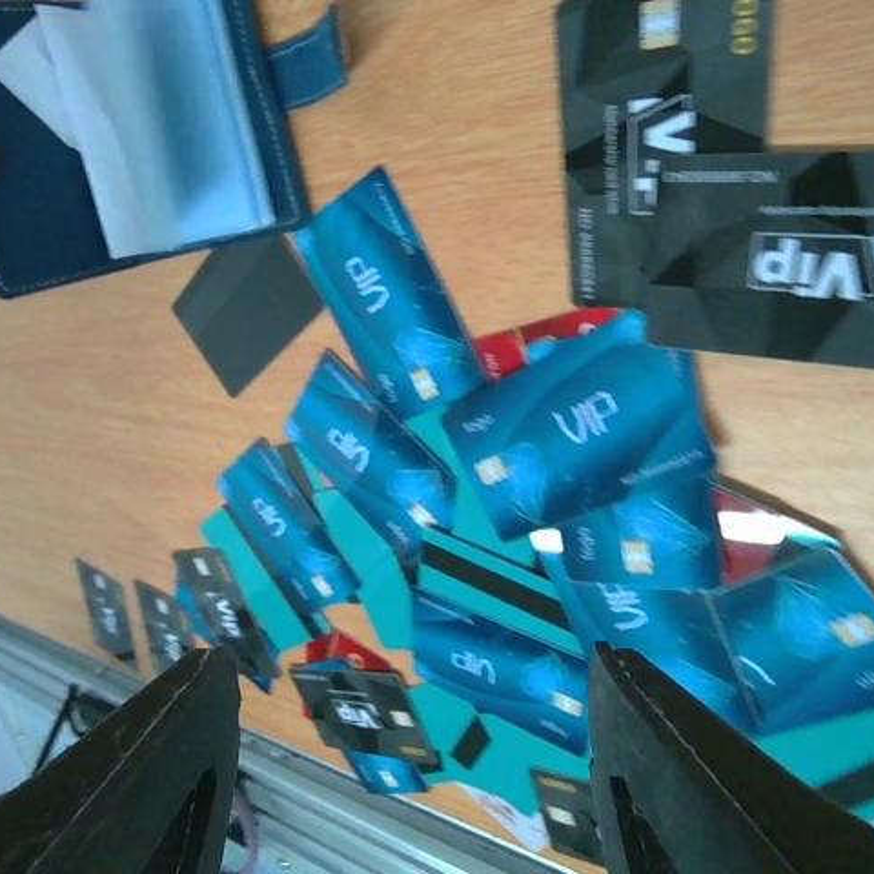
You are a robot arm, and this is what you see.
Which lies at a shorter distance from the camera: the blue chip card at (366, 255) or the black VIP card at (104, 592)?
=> The blue chip card.
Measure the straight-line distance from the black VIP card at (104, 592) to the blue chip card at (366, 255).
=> 36.2 centimeters.
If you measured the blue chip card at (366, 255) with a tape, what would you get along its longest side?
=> 8.4 centimeters.
